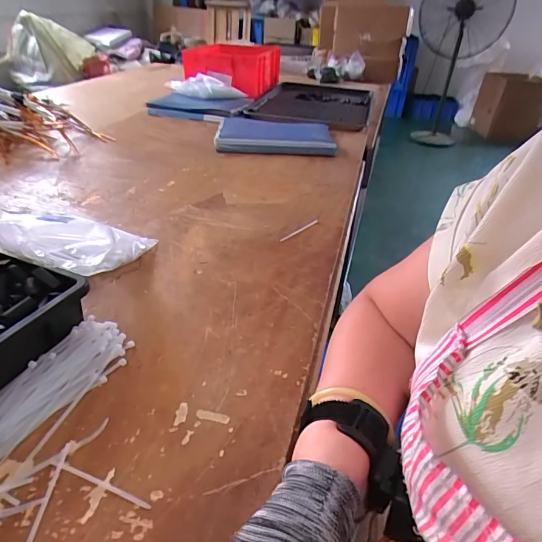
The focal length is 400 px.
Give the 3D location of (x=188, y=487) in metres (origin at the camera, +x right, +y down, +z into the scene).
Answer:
(-0.068, 0.180, 0.328)

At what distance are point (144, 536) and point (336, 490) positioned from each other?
0.539 feet

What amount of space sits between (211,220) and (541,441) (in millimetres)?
596

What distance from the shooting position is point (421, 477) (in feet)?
0.68

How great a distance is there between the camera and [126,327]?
468mm

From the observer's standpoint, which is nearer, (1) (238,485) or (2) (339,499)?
(2) (339,499)

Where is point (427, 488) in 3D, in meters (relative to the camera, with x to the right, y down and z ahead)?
(0.080, 0.112, 0.203)

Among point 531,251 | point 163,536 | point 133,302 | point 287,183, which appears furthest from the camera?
point 287,183

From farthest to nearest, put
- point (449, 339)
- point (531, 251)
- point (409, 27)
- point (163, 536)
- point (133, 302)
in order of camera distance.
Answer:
point (409, 27) > point (133, 302) > point (163, 536) > point (449, 339) > point (531, 251)

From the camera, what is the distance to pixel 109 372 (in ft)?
1.37

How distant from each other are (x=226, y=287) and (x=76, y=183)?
46.4 cm

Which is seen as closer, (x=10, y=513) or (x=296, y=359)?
(x=10, y=513)

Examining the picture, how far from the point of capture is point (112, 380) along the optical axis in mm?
412

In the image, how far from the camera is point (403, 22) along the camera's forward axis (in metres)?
2.18

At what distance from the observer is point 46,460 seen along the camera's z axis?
1.112ft

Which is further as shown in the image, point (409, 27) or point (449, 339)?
point (409, 27)

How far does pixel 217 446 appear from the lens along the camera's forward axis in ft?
1.18

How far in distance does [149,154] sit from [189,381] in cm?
69.7

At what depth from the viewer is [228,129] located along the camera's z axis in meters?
1.06

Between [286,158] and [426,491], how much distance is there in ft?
2.83

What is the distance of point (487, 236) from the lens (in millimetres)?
238

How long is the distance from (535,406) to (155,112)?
1.27 metres

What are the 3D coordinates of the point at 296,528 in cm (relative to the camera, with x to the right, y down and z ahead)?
(1.4, 13.9, 21.3)
